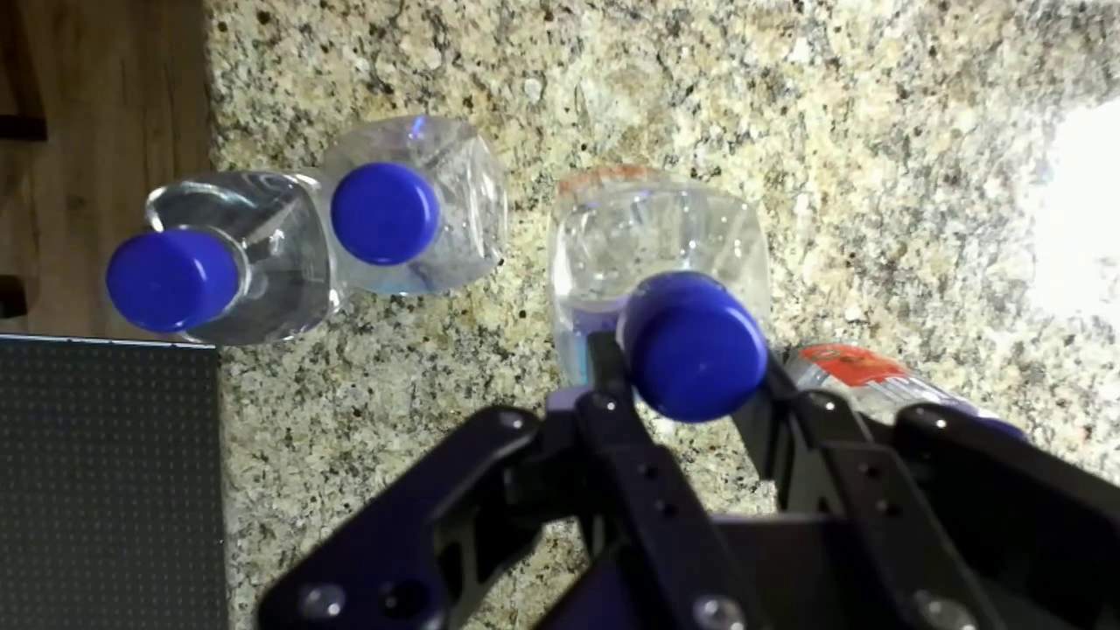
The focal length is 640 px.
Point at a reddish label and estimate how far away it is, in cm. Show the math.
Pixel: (853, 364)
Endpoints: (805, 358), (906, 375)
Span in the image = √((906 − 805)² + (375 − 358)²) = 102 px
Real span ≈ 5.4 cm
Depth = focal length × real span / span in the image = 640 × 5.4 / 102 = 33.9 cm
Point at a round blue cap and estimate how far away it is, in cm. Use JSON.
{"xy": [689, 333], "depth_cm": 13.7}
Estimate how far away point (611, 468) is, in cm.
9.9
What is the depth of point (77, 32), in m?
1.100
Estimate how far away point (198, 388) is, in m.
1.250
